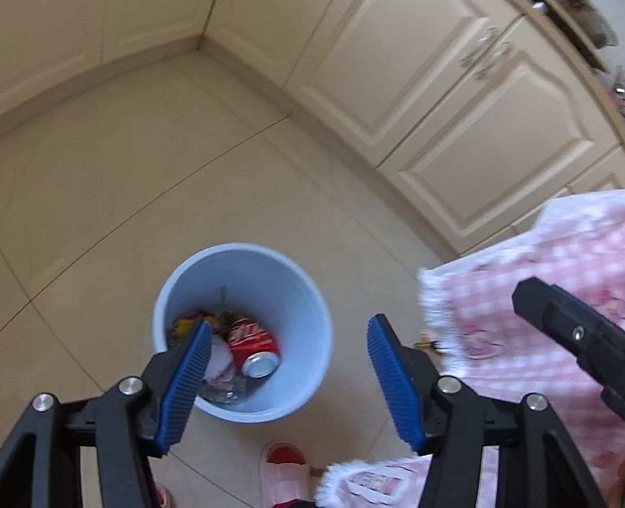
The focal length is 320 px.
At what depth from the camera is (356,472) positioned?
0.314 meters

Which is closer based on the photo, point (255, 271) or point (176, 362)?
point (176, 362)

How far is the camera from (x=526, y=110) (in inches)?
24.37

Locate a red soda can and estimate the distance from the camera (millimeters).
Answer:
(253, 345), 545 millimeters

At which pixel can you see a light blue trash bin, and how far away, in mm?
(301, 290), 485 mm

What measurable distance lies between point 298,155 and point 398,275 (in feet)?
1.602

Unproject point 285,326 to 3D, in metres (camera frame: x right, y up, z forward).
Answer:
(-0.046, -0.128, 0.550)

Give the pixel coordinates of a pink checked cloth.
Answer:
(585, 290)

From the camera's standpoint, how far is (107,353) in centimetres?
50.3

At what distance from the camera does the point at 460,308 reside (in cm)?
32.0

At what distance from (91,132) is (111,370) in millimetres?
622

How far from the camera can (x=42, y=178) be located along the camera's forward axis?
55.2cm

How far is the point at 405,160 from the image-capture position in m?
0.915

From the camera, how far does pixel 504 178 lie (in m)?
0.769

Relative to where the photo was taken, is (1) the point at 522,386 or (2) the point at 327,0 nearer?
(1) the point at 522,386

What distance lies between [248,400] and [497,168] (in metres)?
0.840

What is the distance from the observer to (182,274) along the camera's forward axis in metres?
0.395

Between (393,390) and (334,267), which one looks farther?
(334,267)

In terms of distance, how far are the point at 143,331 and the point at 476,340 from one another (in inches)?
22.63

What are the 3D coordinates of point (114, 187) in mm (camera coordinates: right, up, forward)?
(-471, 156, 645)
